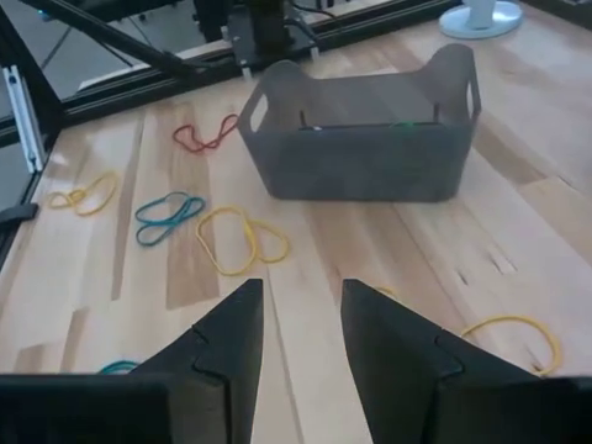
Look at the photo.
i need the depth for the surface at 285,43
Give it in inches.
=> 23.5 in
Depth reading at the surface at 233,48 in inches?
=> 24.5 in
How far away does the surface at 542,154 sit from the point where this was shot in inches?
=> 14.9 in
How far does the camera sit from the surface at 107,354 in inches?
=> 11.9 in
